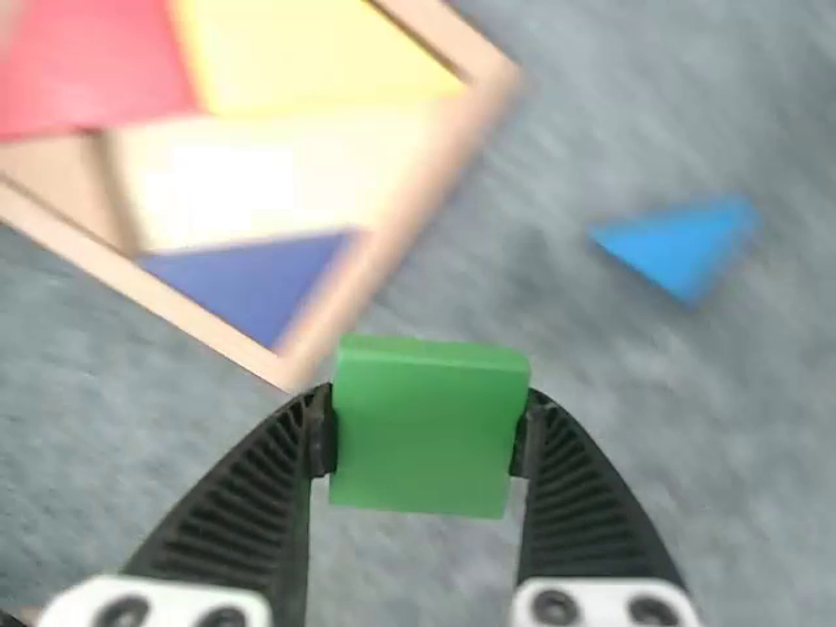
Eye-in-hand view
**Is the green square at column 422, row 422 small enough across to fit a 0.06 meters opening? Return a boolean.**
True

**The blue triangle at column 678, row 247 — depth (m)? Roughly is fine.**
In this image, the depth of the blue triangle at column 678, row 247 is roughly 0.18 meters.

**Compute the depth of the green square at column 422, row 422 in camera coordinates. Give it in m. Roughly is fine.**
The depth of the green square at column 422, row 422 is 0.12 meters.

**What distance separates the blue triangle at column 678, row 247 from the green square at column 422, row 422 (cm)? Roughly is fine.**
The 3D distance between the blue triangle at column 678, row 247 and the green square at column 422, row 422 comes to 11 centimeters.

